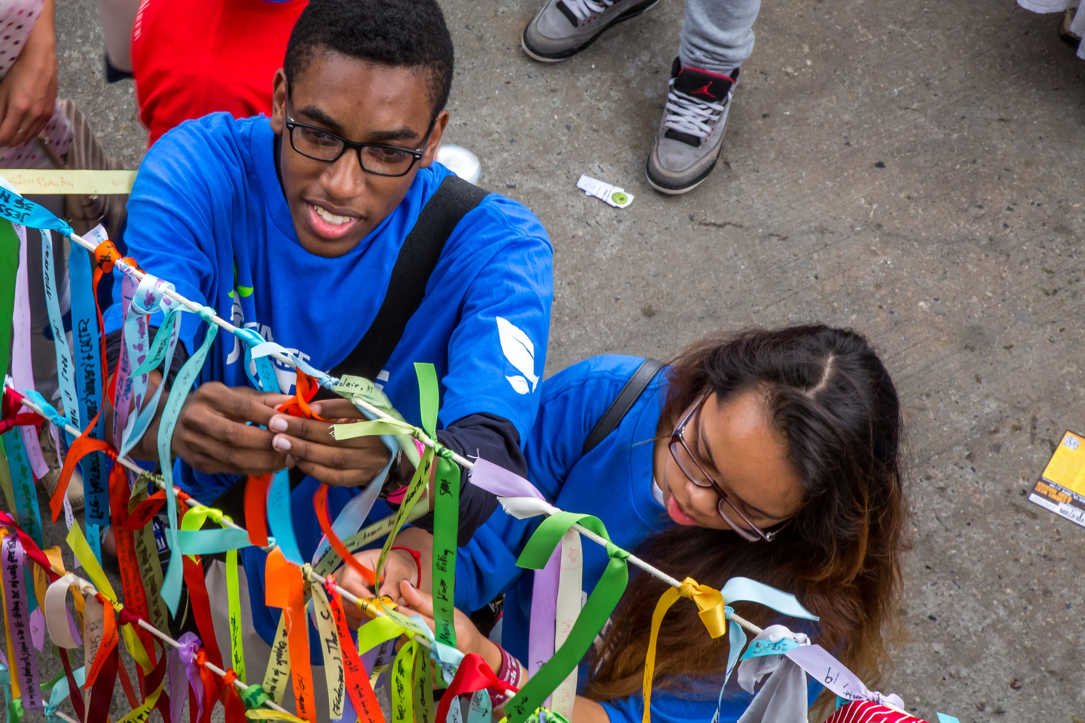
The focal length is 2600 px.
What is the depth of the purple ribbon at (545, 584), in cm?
199.6
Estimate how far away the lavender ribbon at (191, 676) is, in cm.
213.0
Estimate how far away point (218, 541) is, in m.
2.061
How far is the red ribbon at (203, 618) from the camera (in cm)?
211.6
